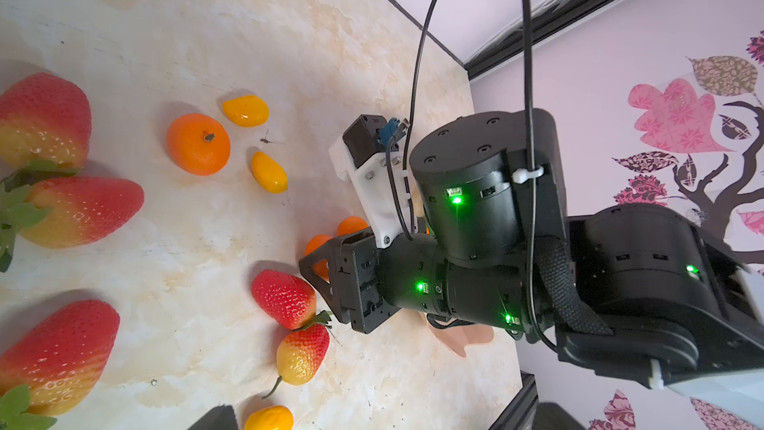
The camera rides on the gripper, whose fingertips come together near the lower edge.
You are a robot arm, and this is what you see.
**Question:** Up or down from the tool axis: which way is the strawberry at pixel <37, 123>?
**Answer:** up

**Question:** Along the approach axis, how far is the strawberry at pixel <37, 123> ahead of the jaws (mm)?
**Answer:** 111 mm

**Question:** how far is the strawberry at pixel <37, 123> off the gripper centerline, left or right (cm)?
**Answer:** left: 17.8 cm

